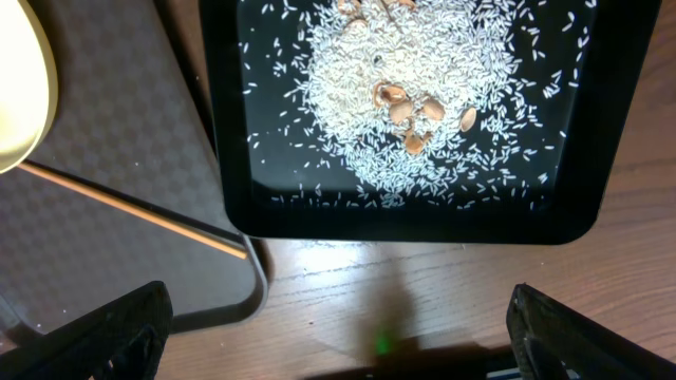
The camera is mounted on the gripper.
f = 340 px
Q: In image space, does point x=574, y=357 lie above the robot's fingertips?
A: No.
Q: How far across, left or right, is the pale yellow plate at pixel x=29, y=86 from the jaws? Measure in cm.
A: 24.5 cm left.
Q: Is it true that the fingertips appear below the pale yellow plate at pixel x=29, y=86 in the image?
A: Yes.
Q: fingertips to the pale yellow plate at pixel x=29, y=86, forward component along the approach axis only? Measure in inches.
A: 8.1 in.
